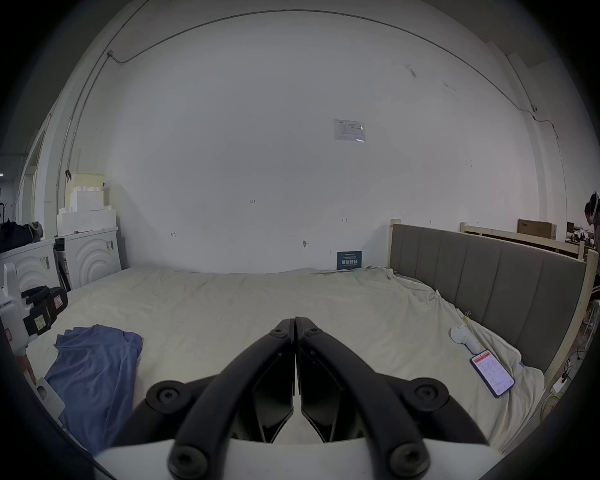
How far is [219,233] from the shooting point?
1175 mm

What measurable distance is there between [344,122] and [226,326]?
4.490 feet

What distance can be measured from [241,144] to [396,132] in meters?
1.14

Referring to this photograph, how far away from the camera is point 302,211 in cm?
117.8

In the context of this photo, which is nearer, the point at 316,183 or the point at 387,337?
the point at 387,337

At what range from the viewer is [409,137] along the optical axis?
110.7cm

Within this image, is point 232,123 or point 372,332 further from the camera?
point 232,123

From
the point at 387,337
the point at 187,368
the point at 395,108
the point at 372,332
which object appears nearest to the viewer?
the point at 187,368

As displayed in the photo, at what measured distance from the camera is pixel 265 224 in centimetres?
118.1

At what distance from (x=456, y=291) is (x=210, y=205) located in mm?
1438

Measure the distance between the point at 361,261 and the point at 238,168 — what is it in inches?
41.89

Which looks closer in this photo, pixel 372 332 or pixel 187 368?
pixel 187 368

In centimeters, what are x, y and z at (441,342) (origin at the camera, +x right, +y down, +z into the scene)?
(42.7, 30.6, 38.1)

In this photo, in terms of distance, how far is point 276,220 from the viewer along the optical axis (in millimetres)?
1180

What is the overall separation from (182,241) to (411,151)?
6.097 feet

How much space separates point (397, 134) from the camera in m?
1.10

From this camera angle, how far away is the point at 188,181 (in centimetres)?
111.6

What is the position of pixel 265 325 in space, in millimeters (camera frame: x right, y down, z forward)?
(-116, 289, 566)

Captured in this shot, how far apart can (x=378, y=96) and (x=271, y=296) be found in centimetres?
158.2

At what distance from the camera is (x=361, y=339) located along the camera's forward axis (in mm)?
473

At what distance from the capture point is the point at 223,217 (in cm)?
116.3

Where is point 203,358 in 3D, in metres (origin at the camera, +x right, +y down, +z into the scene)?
(-0.261, 0.323, 0.381)

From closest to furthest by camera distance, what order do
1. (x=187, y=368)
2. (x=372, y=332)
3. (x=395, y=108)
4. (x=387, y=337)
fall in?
(x=187, y=368), (x=387, y=337), (x=372, y=332), (x=395, y=108)
